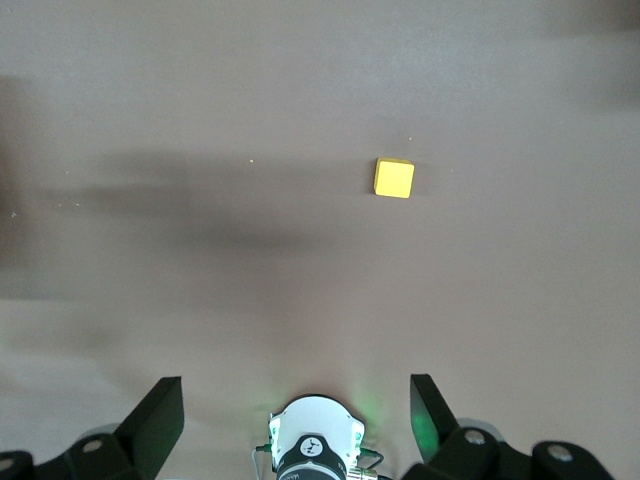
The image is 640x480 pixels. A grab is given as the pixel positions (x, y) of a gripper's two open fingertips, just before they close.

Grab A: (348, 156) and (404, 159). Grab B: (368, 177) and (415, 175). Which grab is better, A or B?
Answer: B

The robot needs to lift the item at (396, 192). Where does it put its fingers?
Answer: [[368, 173], [415, 178]]

